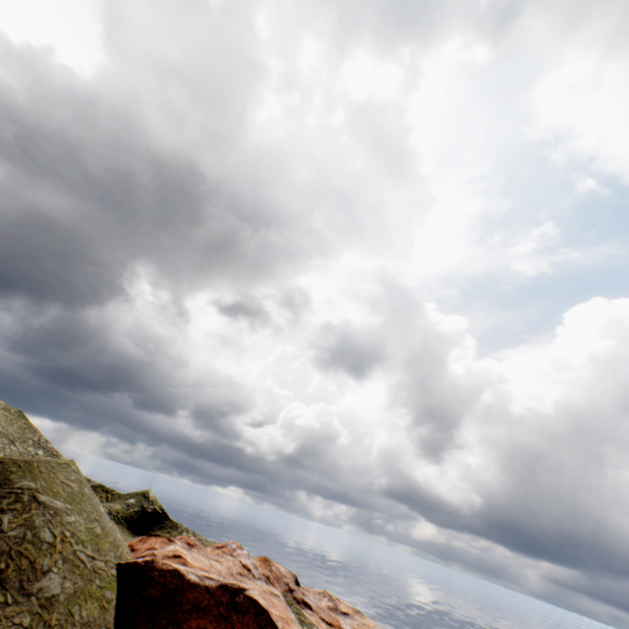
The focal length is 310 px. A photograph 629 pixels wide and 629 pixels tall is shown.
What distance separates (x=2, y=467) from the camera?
71.5ft

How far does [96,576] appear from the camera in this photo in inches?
807

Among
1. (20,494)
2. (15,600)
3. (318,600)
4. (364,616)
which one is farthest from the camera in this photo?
(364,616)

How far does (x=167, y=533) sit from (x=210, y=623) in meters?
21.5

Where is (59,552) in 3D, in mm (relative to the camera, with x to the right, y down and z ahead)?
(-15699, 14671, 19359)

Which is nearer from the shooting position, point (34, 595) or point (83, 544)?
point (34, 595)

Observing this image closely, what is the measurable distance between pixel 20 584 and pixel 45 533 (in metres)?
2.90

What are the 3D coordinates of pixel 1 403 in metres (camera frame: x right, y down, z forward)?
(-52.88, 15.02, 53.12)

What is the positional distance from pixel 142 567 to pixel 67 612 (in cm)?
580

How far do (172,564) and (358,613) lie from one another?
3273 cm

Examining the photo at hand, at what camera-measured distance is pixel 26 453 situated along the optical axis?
4372cm

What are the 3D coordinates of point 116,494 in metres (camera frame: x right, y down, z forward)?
(-27.41, 24.96, 43.53)

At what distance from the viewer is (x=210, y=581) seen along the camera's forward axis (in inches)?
910

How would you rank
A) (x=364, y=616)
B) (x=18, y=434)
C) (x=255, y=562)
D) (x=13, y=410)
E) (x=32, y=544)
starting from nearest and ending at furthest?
1. (x=32, y=544)
2. (x=255, y=562)
3. (x=364, y=616)
4. (x=18, y=434)
5. (x=13, y=410)

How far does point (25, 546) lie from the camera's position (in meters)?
18.2

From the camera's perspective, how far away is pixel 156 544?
89.6ft

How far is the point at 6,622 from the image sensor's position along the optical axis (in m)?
15.3

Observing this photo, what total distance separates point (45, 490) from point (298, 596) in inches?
1193

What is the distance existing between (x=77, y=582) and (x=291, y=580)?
27089mm

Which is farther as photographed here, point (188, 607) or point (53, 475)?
point (53, 475)

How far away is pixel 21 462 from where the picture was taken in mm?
22984

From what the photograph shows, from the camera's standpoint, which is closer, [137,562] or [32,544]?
[32,544]

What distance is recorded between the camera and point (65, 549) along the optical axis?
65.1 ft
